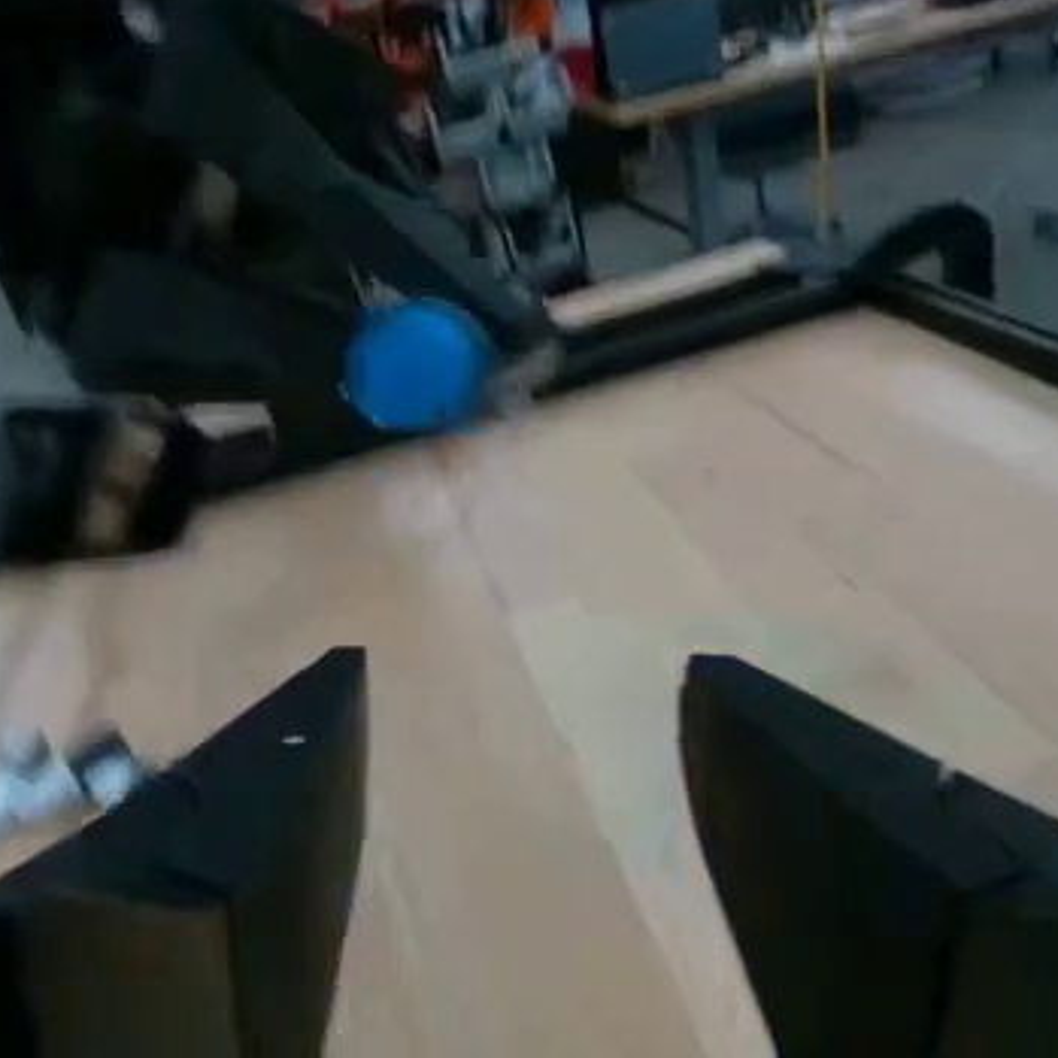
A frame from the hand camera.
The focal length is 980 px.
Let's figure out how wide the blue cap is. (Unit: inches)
roughly 1.0 inches
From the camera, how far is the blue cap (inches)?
roughly 6.1 inches
